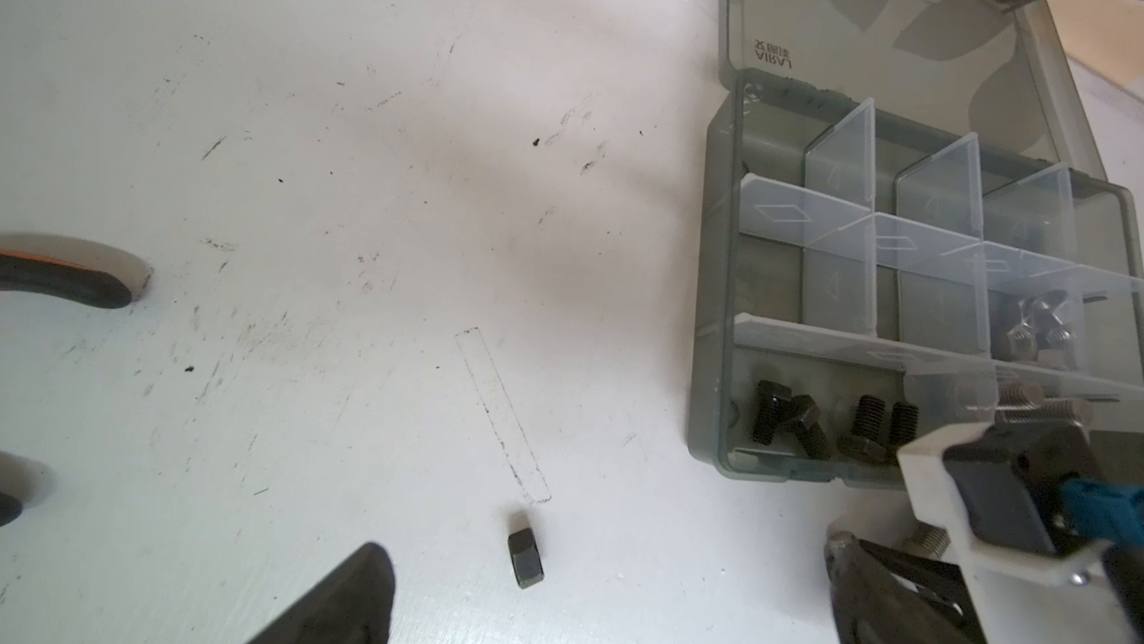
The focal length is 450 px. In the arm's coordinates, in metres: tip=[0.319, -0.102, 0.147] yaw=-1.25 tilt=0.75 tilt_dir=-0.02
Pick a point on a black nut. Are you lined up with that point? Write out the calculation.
Black nut: at (526, 558)
Where the gripper would land if lowered straight down: (533, 490)
Gap right in the image ≈ -0.004 m
Gap up in the image ≈ -0.025 m
Image right, in the arm's axes = (cos(yaw), sin(yaw)) = (cos(-1.25), sin(-1.25)) = (0.315, -0.949)
Image up, in the arm's axes = (-sin(yaw), cos(yaw)) = (0.949, 0.315)
Move = gap right × image right + gap up × image up = -0.004 × (0.315, -0.949) + (-0.025) × (0.949, 0.315) = (-0.025, -0.004) m
New position = tip + move = (0.319, -0.102) + (-0.025, -0.004) = (0.294, -0.106) m
Distance to move = √((-0.025)² + (-0.004)²) = 0.025 m
Lined up (within 0.02 m)? 0.025 ≥ 0.02, so no
